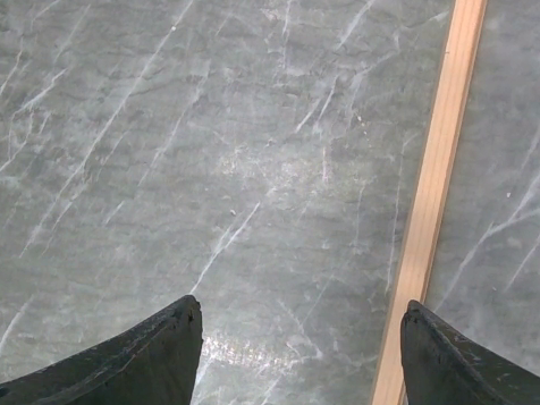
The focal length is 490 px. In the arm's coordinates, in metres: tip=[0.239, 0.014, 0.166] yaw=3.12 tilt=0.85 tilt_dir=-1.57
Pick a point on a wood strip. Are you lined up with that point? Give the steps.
Wood strip: pixel (423, 224)
Going straight down, the gripper lands at: (320, 268)
Error right in the image ≈ 0.062 m
Error up in the image ≈ 0.028 m
Image right, in the arm's axes = (cos(yaw), sin(yaw)) = (cos(3.12), sin(3.12)) = (-1.000, 0.022)
Image up, in the arm's axes = (-sin(yaw), cos(yaw)) = (-0.022, -1.000)
Move = error right × image right + error up × image up = 0.062 × (-1.000, 0.022) + 0.028 × (-0.022, -1.000) = (-0.063, -0.027) m
Target = tip + move = (0.239, 0.014) + (-0.063, -0.027) = (0.176, -0.013) m
Distance to move = √((-0.063)² + (-0.027)²) = 0.069 m
Lined up (within 0.02 m)? 0.069 ≥ 0.02, so no
